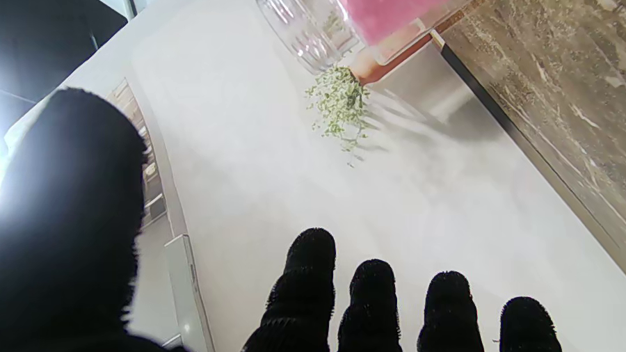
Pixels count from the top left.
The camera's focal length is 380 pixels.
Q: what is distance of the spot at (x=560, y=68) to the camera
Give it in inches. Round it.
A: 10
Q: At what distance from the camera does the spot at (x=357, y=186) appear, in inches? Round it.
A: 27
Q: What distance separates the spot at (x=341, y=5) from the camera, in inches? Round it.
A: 6
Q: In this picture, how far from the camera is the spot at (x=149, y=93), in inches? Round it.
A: 41
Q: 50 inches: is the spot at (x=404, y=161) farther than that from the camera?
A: no
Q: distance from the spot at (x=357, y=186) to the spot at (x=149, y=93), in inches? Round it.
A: 26
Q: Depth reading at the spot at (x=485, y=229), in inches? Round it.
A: 22
